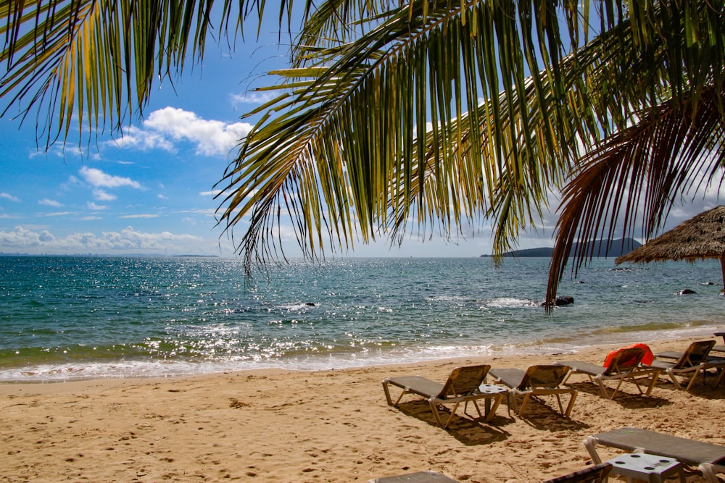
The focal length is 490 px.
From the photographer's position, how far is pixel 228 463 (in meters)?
5.12

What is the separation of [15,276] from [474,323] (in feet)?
196

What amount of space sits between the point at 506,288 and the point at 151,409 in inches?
1654

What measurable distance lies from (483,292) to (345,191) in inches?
1645

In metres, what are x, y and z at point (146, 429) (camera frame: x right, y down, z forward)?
(-2.84, 2.46, 6.41)

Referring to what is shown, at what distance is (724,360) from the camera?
7316 mm

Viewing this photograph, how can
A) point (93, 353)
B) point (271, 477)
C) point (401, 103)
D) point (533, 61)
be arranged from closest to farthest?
point (533, 61), point (401, 103), point (271, 477), point (93, 353)

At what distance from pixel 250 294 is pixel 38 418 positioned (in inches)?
1379

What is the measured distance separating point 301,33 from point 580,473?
2828 millimetres

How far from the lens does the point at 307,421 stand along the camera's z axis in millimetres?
6688

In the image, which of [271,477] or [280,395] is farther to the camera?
[280,395]

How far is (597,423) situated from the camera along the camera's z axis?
19.9ft

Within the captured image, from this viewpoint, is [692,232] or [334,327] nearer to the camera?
[692,232]

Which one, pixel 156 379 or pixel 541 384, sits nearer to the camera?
pixel 541 384

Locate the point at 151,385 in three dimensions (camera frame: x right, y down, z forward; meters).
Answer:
(-4.15, 2.84, 9.62)

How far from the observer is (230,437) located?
5973 mm

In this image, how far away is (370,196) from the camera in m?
1.15

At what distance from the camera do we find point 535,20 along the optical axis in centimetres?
91

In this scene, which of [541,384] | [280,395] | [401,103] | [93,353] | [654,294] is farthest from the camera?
[654,294]

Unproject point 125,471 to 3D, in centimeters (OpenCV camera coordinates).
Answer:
(-242, 234, 496)

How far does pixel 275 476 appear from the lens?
15.8ft

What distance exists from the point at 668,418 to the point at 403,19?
22.1ft

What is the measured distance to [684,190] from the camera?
6.32 feet
